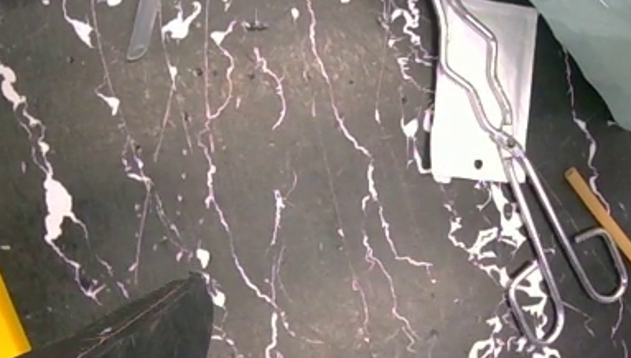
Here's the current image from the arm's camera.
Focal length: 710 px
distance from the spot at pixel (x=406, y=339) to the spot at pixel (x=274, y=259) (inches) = 3
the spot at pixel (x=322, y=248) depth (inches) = 15
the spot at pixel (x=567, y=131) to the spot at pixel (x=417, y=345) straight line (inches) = 6
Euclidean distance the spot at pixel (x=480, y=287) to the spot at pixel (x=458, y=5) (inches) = 6
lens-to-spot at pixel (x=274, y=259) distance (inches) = 14
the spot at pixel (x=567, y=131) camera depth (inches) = 16
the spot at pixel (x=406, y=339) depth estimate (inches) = 15
